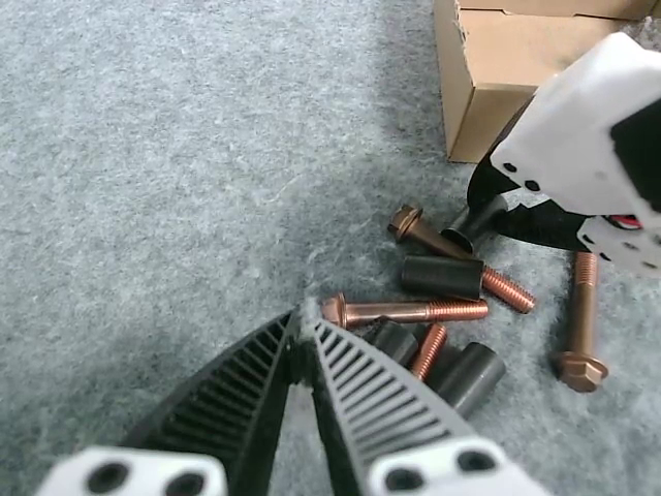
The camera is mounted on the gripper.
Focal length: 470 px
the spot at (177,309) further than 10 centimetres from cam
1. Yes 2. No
1.
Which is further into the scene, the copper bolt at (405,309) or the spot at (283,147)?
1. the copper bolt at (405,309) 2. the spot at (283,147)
2.
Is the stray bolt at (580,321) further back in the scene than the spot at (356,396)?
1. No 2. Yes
2.
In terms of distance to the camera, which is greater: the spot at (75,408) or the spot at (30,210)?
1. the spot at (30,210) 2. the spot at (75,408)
1.
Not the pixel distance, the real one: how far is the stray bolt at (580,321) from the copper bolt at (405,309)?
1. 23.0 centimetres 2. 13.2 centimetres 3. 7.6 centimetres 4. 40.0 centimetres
3.
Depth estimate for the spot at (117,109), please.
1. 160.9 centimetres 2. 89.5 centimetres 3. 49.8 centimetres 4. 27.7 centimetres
4.
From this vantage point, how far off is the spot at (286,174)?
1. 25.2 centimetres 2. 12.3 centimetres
1.
